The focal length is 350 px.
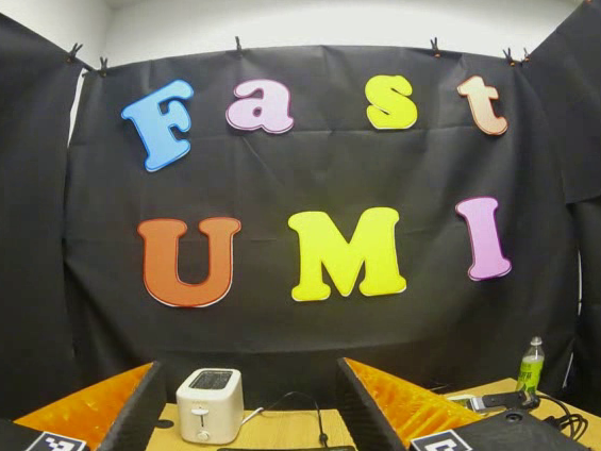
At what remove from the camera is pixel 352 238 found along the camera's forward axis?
1016mm

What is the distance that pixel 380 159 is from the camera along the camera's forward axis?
1088 millimetres

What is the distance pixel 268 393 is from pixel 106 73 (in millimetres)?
1473

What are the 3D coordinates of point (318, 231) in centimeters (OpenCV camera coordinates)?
(5.5, 2.0, 101.7)

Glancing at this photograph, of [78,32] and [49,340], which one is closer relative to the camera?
[49,340]

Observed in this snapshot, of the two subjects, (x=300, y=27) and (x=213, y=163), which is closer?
(x=213, y=163)

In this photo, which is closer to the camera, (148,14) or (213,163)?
(213,163)

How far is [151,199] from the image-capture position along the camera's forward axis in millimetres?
986

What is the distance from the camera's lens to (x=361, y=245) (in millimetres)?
1011

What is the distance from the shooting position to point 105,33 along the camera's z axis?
1.992 metres

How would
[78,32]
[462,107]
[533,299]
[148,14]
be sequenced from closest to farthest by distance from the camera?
[533,299], [462,107], [78,32], [148,14]

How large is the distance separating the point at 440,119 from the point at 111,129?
1.205m

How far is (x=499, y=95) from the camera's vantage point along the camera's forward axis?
1.186 metres

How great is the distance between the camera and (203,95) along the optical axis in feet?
3.635

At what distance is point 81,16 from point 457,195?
107.73 inches

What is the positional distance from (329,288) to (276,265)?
17.5 centimetres

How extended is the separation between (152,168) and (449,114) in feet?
3.588

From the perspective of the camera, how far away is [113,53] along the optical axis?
1.914 metres

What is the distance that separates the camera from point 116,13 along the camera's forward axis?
6.711ft

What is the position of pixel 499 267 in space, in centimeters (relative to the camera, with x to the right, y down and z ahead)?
(64.8, 15.5, 96.1)

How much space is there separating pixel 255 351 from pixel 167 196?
1.965ft

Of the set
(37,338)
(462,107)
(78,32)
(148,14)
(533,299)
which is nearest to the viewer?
(37,338)

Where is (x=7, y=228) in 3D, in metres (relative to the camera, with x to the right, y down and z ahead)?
(-0.780, 0.014, 0.666)
